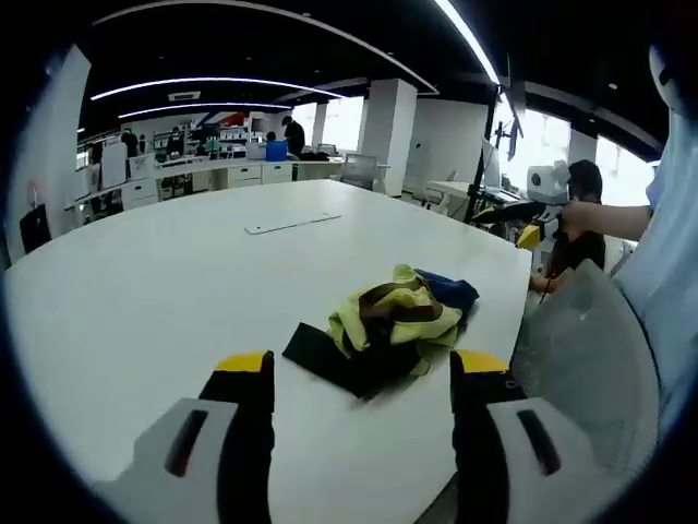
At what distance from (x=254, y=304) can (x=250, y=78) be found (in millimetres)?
5399

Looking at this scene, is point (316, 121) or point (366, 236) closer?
point (366, 236)

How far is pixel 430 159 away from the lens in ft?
15.307

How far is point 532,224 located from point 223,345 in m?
0.465

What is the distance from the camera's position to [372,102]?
3.933 m

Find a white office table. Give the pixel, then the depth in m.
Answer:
[164,262], 0.361 m

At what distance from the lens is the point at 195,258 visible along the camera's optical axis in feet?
1.289

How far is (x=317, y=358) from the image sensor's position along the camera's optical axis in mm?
235

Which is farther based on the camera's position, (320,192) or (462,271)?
(320,192)

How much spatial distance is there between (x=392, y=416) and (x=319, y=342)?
4.73 inches

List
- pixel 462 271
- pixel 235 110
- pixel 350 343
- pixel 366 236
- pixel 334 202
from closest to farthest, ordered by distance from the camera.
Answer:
pixel 350 343
pixel 462 271
pixel 366 236
pixel 334 202
pixel 235 110

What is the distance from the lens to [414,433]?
16.6 centimetres

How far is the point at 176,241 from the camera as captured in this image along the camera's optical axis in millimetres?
440

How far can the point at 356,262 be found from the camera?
0.457 meters

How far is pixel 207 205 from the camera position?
0.694m

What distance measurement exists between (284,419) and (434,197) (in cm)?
337.2

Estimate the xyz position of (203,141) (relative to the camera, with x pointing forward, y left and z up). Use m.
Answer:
(4.330, 4.009, 2.973)

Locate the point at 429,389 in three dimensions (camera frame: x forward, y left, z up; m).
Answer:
(0.217, -0.078, -0.147)
